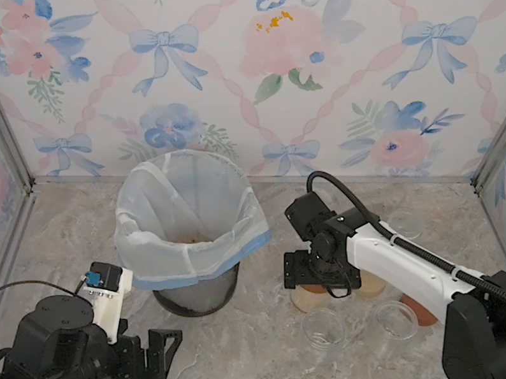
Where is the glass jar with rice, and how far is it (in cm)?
(320, 327), 97.0 cm
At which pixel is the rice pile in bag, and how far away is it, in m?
(192, 236), 1.053 m
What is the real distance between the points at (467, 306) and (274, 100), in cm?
70.7
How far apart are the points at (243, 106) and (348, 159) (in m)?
0.32
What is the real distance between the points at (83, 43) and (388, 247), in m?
0.74
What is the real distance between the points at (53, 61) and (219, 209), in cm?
48.9
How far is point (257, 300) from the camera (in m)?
1.02
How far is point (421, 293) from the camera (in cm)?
58.1
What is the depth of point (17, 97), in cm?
107.4
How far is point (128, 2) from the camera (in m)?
0.93
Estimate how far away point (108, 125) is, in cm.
113.7
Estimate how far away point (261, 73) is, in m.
1.04
